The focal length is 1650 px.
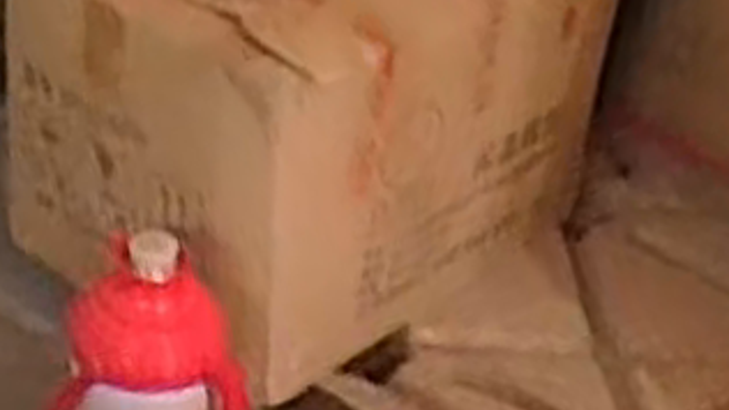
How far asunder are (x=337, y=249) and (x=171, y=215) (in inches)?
6.62

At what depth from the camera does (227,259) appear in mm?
1620

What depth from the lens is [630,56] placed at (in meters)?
2.094

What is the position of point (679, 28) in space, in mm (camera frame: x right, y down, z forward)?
(388, -217, 2072)

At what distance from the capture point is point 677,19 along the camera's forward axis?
2.071 meters

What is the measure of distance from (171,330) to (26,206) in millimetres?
387

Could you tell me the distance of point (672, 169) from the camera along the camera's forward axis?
209.0cm

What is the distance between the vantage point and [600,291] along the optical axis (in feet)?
6.560

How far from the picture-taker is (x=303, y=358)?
168.9 cm

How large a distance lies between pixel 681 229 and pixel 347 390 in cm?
53.7

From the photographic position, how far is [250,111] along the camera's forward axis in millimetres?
1555

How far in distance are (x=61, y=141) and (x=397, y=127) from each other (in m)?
0.361

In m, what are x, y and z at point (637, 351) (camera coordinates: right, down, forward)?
(0.314, 0.169, 1.911)

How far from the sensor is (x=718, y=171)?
208.9 cm

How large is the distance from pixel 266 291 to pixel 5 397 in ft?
1.141

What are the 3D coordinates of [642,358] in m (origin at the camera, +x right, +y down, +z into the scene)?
(0.318, 0.176, 1.899)

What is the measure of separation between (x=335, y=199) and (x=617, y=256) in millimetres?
578

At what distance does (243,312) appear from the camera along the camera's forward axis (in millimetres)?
1622
